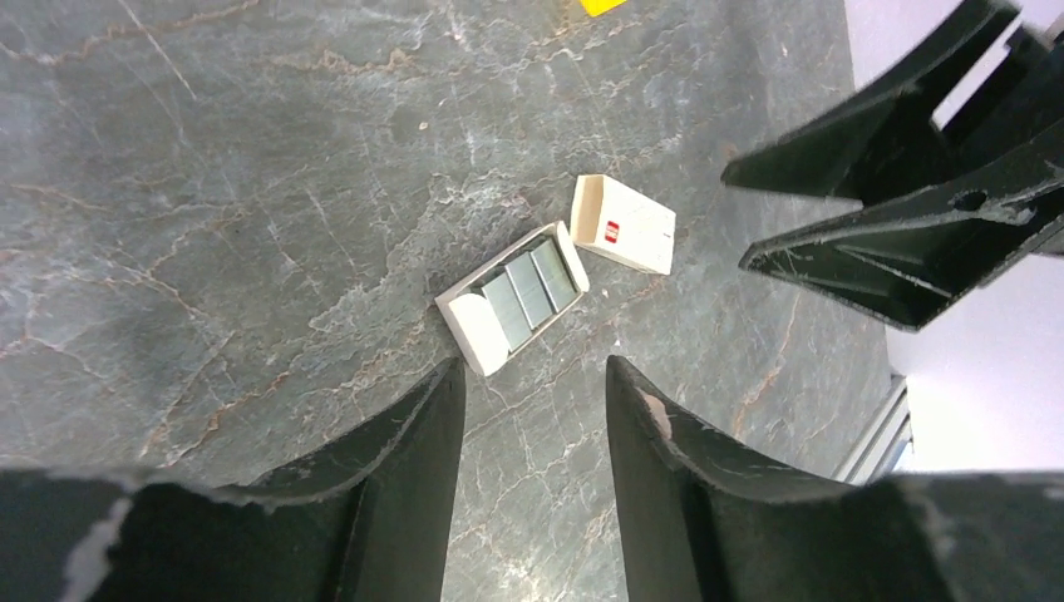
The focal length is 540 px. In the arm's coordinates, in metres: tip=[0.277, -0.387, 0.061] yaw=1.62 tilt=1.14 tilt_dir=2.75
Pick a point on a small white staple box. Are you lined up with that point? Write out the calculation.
Small white staple box: pixel (622, 226)
Spot straight below the gripper: (435, 366)
Error right in the picture ≈ 0.079 m
Error up in the picture ≈ 0.057 m
Picture right, in the arm's axes = (cos(yaw), sin(yaw)) = (cos(1.62), sin(1.62)) = (-0.049, 0.999)
Picture up, in the arm's axes = (-sin(yaw), cos(yaw)) = (-0.999, -0.049)
Move = error right * picture right + error up * picture up = 0.079 * (-0.049, 0.999) + 0.057 * (-0.999, -0.049) = (-0.061, 0.076) m
New position = tip + move = (0.277, -0.387) + (-0.061, 0.076) = (0.216, -0.311) m
Length of the move = sqrt((-0.061)^2 + 0.076^2) = 0.097 m
Lined up (within 0.02 m)? 0.097 >= 0.02, so no
